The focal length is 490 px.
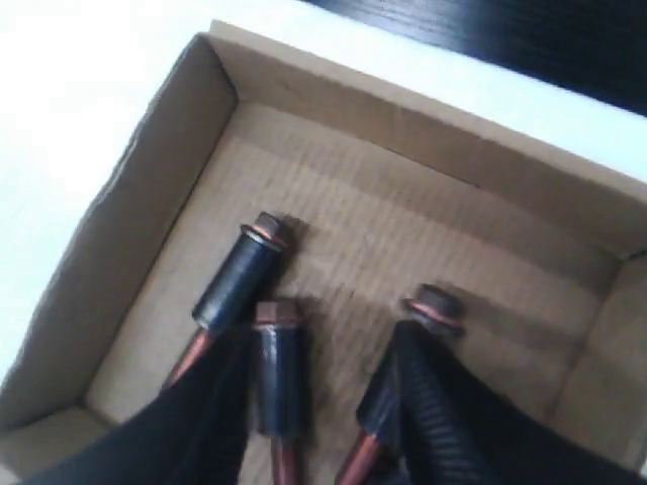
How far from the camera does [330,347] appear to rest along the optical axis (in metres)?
0.177

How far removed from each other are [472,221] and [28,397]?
16.0cm

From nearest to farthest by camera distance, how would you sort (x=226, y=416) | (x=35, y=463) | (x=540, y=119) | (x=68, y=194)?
(x=226, y=416)
(x=35, y=463)
(x=540, y=119)
(x=68, y=194)

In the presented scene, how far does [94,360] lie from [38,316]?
0.121 ft

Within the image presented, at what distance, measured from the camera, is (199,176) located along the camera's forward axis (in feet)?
0.629

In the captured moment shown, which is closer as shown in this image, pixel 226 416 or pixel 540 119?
pixel 226 416

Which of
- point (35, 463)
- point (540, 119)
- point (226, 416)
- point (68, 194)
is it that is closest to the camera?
point (226, 416)

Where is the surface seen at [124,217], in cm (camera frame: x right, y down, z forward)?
(-6.7, -0.1, 16.8)

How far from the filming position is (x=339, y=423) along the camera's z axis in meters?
0.173

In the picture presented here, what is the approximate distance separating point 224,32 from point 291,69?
0.082 ft

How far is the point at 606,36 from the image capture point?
0.179 meters

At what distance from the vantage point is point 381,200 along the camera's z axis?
18.1 cm

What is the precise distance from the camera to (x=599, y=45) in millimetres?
179

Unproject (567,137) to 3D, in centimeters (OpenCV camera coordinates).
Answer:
(8.6, -2.9, 17.6)

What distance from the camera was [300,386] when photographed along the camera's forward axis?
0.165 metres

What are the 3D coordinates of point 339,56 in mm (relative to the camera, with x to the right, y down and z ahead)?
(6, -64, 193)

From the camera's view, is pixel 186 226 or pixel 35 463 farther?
pixel 186 226

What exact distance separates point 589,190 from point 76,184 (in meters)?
0.185

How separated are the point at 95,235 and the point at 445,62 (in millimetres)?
138

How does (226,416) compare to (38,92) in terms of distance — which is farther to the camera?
(38,92)

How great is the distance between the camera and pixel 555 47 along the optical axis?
181 millimetres

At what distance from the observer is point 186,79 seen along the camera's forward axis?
16.5 cm

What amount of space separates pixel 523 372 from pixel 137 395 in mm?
137
